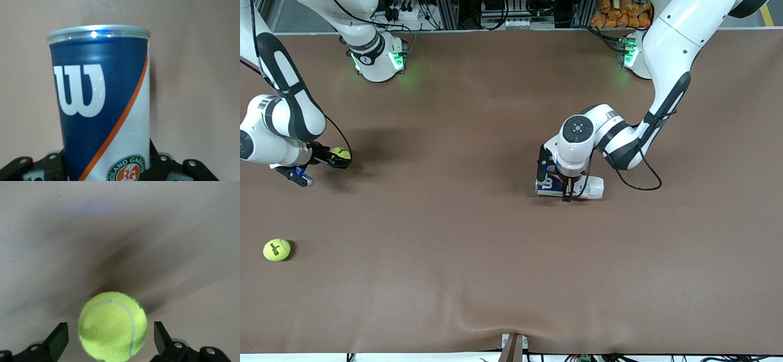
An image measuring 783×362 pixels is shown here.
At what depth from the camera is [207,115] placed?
0.179m

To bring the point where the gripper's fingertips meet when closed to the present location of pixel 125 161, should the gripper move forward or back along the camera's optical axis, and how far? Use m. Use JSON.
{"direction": "back", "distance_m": 0.070}

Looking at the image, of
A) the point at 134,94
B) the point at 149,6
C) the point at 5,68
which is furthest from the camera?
the point at 5,68

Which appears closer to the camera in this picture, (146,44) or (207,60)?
(146,44)

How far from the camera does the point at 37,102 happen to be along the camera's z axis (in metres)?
0.190

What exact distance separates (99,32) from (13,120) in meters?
0.197

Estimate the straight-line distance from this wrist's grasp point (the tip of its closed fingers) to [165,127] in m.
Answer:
0.073

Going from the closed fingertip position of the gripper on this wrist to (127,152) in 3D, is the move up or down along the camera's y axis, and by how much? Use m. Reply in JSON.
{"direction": "up", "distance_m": 0.023}

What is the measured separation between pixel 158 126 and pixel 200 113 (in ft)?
0.176

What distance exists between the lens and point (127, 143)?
0.305 feet

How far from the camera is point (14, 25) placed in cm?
17.1

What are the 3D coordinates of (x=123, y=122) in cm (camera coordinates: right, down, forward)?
(0.1, 1.9, 8.9)

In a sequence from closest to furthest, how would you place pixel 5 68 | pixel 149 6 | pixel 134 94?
1. pixel 134 94
2. pixel 149 6
3. pixel 5 68

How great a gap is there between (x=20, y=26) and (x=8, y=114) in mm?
117

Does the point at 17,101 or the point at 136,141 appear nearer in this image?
the point at 136,141

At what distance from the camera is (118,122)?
88mm

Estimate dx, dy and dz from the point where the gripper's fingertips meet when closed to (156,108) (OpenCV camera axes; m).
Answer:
(0.055, -0.042, 0.017)

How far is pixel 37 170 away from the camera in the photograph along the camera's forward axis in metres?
0.102

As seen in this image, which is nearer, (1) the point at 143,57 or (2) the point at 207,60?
(1) the point at 143,57

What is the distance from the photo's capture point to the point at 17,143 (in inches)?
8.11

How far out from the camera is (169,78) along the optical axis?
0.567ft

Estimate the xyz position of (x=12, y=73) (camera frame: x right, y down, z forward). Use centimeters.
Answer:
(-13.9, -2.4, 18.4)

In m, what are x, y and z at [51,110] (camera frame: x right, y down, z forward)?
(-0.093, 0.024, 0.192)

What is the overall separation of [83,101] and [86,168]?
4.5 cm

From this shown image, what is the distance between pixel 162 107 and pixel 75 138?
120mm

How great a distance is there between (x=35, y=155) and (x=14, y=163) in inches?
4.96

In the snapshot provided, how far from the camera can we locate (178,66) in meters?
0.169
